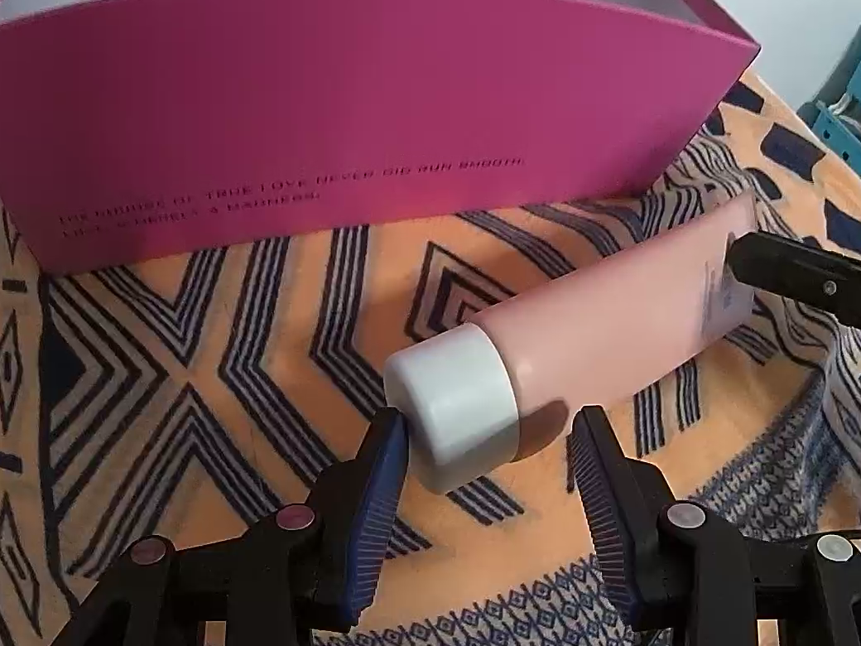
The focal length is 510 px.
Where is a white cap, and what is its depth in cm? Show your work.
Pixel: (450, 385)
Endpoints: (409, 426), (511, 385)
Size in pixels = √((511 - 409)² + (426 - 385)²) = 110 px
Actual size ≈ 2.5 cm
Distance from the camera = focal length · actual size / size in pixels = 510 · 2.5 / 110 = 11.6 cm
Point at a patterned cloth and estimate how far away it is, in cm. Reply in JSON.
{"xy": [165, 363], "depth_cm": 14.0}
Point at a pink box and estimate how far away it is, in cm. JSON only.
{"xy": [230, 40], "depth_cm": 10.5}
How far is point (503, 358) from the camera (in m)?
0.12
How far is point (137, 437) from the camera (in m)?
0.12
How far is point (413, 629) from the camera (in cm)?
11.8
